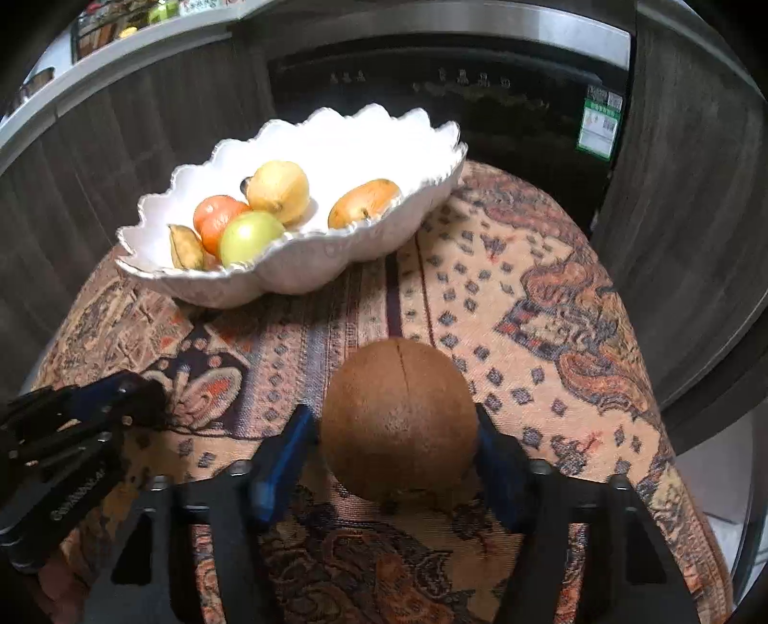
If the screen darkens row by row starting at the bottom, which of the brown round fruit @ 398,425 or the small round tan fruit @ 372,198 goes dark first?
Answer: The brown round fruit.
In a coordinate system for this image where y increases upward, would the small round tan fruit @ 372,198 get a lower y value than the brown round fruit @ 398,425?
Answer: No.
